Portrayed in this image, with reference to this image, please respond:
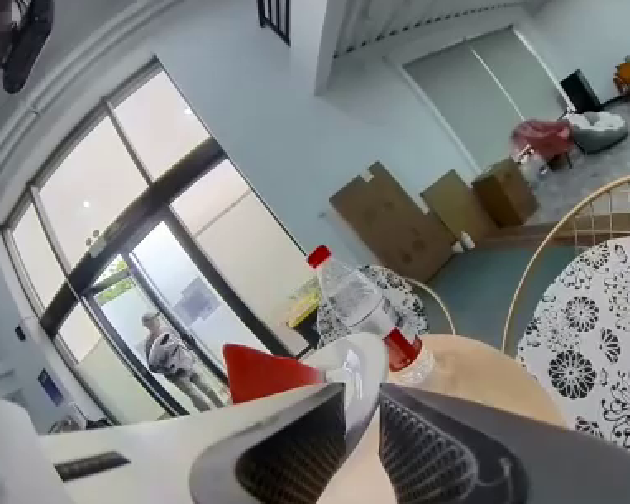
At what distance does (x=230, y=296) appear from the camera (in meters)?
2.773

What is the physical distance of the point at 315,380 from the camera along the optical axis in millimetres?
154

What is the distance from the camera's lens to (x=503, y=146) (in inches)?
106.79

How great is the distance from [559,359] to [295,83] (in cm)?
315.5

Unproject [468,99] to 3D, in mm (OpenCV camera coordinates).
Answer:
(1978, -2113, 2698)

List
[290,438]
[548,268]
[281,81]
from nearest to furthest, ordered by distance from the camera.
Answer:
[290,438] < [548,268] < [281,81]

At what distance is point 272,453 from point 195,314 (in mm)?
3092

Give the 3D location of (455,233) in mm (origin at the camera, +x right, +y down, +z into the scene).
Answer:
(1548, -221, 2495)

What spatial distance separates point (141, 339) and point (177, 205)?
64.77 inches

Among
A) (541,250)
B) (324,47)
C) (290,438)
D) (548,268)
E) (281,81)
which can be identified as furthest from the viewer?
(281,81)

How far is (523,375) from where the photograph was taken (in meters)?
0.168

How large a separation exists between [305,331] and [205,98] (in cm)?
271.9

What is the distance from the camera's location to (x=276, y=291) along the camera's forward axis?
2.803 m

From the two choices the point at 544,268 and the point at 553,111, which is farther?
the point at 553,111

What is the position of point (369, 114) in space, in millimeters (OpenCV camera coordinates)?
(567, -1554, 2589)

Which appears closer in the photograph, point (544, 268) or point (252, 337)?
point (544, 268)

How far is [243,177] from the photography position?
261.2 centimetres

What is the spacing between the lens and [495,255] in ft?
6.231

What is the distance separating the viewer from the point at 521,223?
2141 mm

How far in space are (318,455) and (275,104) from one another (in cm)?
301.9

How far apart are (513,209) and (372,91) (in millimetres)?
2085

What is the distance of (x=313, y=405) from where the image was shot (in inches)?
3.32

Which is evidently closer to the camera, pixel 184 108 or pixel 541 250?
pixel 541 250
